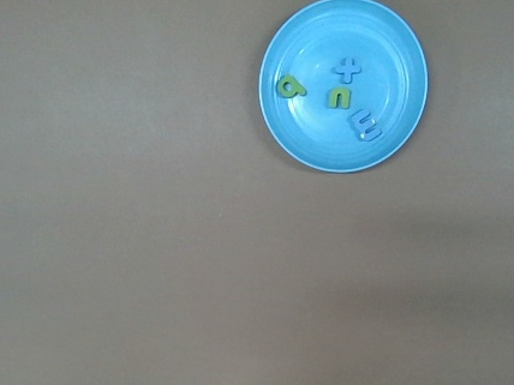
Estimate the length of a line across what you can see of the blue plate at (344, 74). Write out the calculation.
Actual size ~ 19.8 cm
Edge pixels: (260, 84), (426, 84)
Size in pixels = 426 - 260 = 166 px
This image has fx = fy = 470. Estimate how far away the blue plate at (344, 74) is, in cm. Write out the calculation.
Depth = focal length * actual size / size in pixels = 470 * 19.8 / 166 = 56.1 cm
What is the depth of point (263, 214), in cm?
61.3
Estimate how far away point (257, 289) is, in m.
0.636
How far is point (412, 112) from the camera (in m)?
0.561
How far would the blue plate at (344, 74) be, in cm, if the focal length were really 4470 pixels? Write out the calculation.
Depth = focal length * actual size / size in pixels = 4470 * 19.8 / 166 = 533.2 cm
